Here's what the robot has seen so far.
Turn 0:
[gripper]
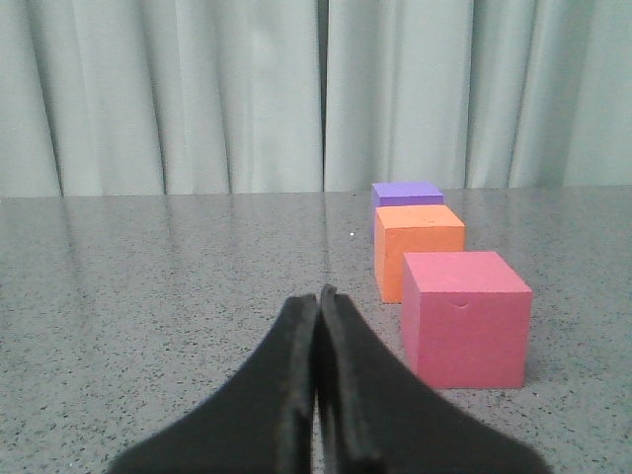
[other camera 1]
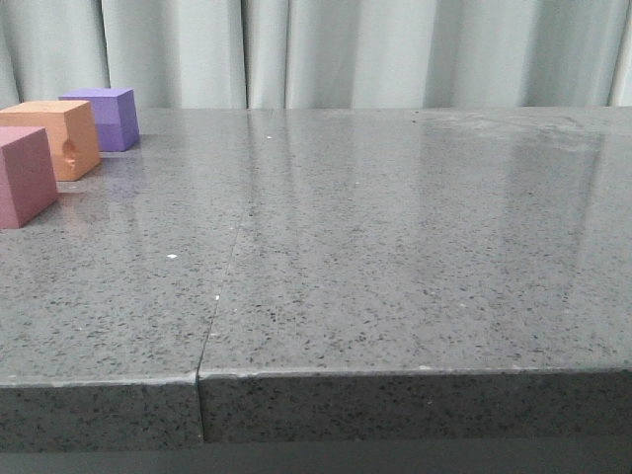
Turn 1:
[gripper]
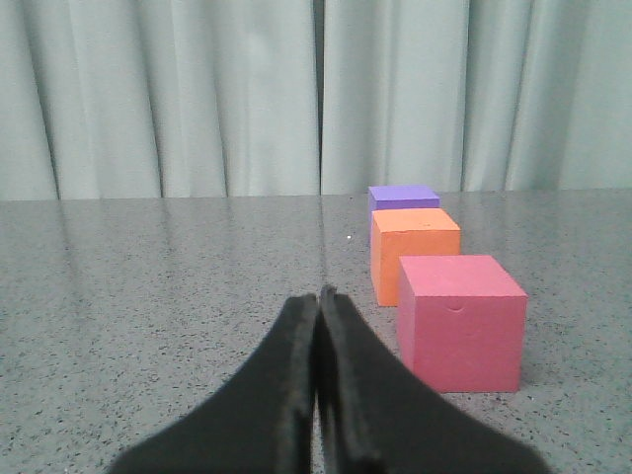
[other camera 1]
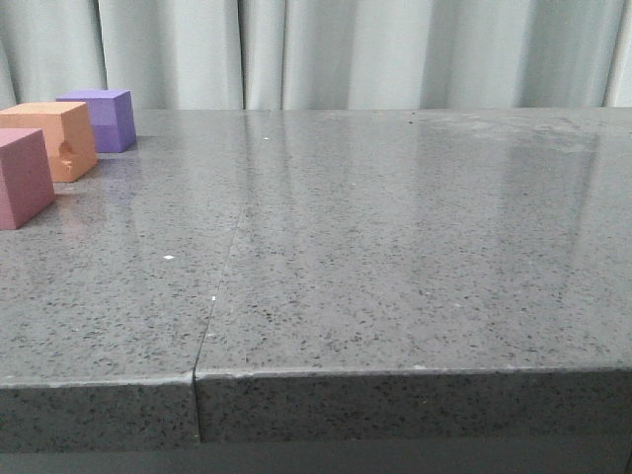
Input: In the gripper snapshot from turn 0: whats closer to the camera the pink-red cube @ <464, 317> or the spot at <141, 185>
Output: pink-red cube @ <464, 317>
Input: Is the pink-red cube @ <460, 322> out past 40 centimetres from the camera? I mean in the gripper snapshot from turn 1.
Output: no
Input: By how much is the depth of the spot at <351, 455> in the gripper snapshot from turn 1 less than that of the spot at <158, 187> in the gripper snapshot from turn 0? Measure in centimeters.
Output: 67.3
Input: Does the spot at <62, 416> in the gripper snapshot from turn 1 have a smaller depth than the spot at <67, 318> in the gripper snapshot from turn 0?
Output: yes
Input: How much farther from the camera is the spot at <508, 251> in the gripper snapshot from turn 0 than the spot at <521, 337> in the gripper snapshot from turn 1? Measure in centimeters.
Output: 21.5
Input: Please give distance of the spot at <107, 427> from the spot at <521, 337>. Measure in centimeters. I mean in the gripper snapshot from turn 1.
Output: 22.5
